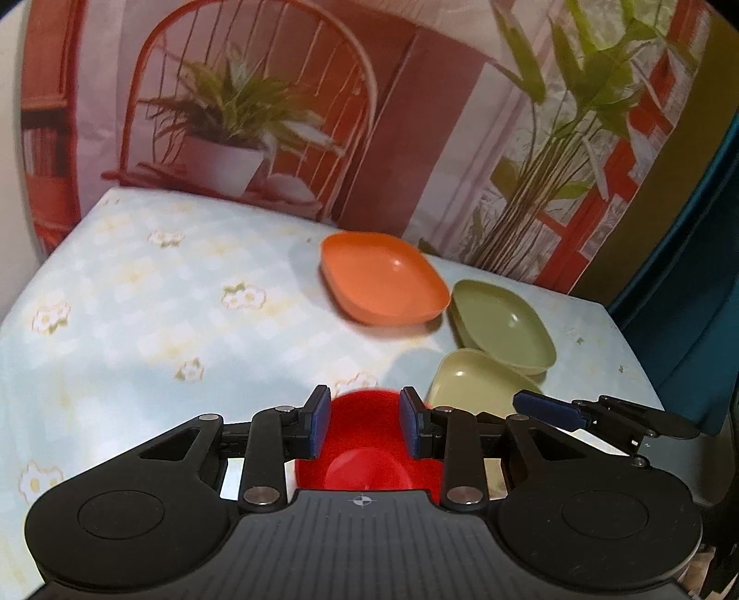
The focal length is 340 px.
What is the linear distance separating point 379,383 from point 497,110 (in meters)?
0.40

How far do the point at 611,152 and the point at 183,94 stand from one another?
67.8 cm

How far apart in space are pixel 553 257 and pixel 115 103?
32.25 inches

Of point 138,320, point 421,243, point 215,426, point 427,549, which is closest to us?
point 427,549

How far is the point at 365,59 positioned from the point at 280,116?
0.14m

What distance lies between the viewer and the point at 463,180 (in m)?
0.48

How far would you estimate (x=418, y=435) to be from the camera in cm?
9.6

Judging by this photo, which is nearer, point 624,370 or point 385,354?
point 385,354

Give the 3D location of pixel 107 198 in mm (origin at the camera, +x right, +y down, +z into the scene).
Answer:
(-365, -161, 374)

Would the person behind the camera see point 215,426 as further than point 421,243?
No

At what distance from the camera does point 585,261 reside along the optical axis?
1.862 ft

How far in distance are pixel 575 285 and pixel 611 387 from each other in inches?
9.47

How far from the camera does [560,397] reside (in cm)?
39.5

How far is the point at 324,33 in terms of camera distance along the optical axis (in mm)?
332

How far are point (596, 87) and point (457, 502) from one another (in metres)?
0.58

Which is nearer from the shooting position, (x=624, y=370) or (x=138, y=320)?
(x=138, y=320)

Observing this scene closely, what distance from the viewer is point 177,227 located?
377mm

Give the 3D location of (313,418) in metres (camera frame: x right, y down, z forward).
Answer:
(-0.014, 0.032, 0.098)

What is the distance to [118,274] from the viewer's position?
11.77 inches

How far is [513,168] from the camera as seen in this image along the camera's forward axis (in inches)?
18.09

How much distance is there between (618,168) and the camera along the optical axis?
0.42 meters

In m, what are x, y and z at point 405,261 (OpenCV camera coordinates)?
(0.057, -0.061, 0.430)

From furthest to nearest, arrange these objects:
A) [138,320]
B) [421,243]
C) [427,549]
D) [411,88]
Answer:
[421,243], [411,88], [138,320], [427,549]
